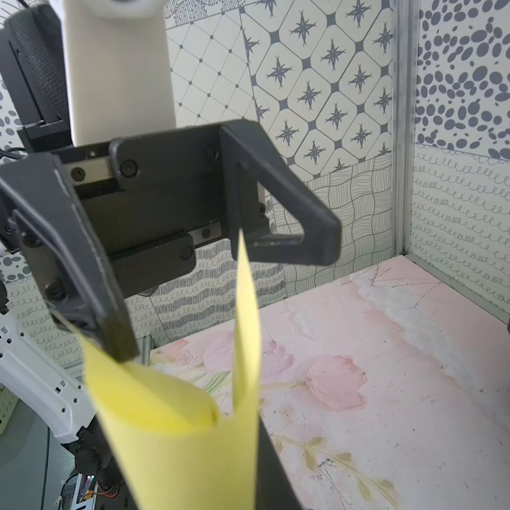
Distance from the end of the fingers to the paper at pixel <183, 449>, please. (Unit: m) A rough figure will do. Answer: 0.05 metres
